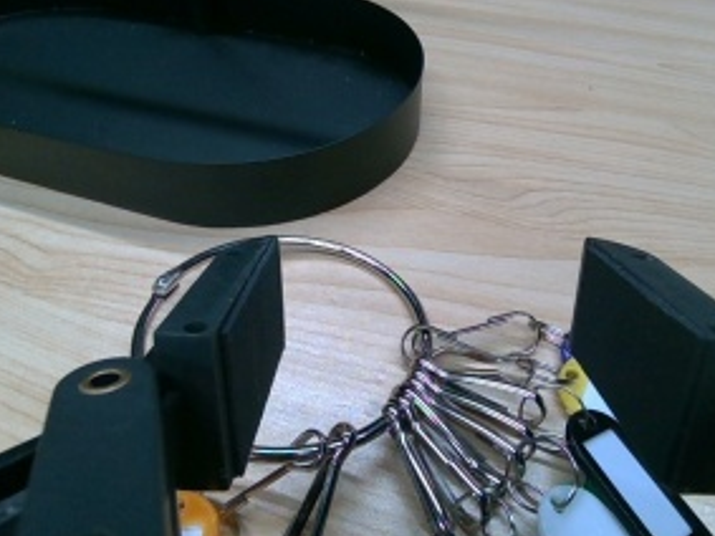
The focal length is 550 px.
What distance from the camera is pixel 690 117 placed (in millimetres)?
255

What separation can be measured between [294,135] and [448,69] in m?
0.099

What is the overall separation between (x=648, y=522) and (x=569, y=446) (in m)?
0.023

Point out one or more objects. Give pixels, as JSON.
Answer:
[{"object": "ring", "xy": [354, 335]}]

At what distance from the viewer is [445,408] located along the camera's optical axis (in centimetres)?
14.7

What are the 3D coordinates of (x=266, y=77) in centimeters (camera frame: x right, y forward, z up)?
(-4.7, 28.5, 9.9)

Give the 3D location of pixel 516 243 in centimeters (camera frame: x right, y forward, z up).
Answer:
(5.9, 20.0, 0.9)

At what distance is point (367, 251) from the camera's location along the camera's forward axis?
0.655 ft

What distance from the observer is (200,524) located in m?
0.131

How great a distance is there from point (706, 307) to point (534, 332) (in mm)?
98

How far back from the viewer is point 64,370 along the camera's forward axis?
0.169m

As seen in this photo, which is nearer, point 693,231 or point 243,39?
point 693,231

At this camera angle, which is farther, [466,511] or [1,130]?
[1,130]

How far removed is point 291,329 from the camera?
0.177 metres

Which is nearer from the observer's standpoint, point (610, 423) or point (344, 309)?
point (610, 423)

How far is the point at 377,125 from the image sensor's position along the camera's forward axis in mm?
204

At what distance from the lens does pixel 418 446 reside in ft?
0.456

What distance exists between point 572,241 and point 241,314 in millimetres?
156
